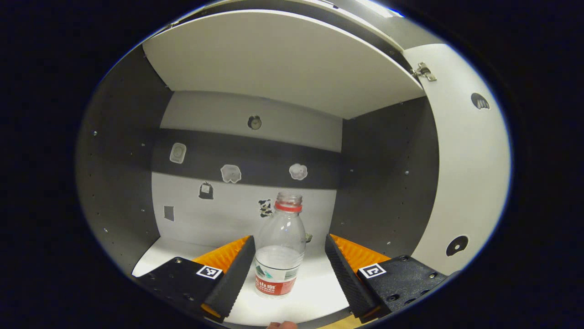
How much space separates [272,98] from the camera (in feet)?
1.03

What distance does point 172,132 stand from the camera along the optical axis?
0.797ft

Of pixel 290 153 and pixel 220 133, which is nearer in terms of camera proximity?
pixel 220 133

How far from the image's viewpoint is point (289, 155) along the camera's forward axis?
0.34 metres

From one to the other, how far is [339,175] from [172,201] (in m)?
0.44

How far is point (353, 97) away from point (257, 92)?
21.5 centimetres

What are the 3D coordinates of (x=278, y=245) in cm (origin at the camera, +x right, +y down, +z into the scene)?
(-1.3, 9.9, 14.0)

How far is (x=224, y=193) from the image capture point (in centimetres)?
29.4

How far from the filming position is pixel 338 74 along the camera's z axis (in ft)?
0.64

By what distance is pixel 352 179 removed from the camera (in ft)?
1.12

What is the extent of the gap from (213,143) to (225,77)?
0.16 meters

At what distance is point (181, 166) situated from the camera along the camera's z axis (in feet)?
0.84

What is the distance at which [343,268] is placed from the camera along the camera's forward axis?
0.08 metres

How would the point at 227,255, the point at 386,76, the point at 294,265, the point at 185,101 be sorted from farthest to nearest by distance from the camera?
1. the point at 185,101
2. the point at 386,76
3. the point at 294,265
4. the point at 227,255

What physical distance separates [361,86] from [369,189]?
0.24m

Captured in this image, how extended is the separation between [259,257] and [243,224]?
0.19 m

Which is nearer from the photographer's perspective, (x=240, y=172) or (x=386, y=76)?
(x=386, y=76)

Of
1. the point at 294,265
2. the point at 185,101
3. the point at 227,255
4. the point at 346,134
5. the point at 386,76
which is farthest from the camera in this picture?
the point at 346,134

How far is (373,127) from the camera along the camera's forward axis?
28.7 centimetres

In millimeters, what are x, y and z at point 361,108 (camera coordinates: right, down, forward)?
(172, -161, 298)

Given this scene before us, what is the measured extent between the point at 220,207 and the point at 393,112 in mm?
446

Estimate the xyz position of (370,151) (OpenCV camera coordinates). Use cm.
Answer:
(18.1, -3.9, 29.4)
